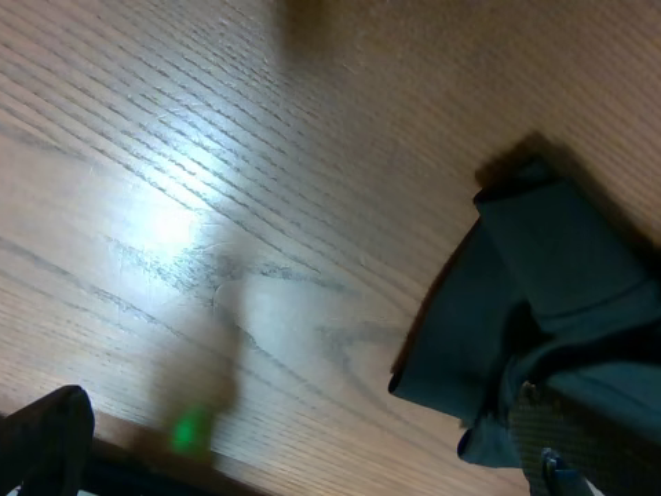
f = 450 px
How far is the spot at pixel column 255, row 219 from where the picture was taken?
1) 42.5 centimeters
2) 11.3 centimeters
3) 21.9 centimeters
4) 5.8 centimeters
3) 21.9 centimeters

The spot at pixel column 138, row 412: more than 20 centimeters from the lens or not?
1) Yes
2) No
1) Yes

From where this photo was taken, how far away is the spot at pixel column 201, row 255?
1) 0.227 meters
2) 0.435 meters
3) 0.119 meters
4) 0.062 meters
1) 0.227 meters

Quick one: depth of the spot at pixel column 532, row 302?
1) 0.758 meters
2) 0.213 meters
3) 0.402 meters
2) 0.213 meters

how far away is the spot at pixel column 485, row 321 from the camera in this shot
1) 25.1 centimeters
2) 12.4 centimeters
1) 25.1 centimeters

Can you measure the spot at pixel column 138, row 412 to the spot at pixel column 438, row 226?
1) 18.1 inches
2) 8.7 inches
2) 8.7 inches

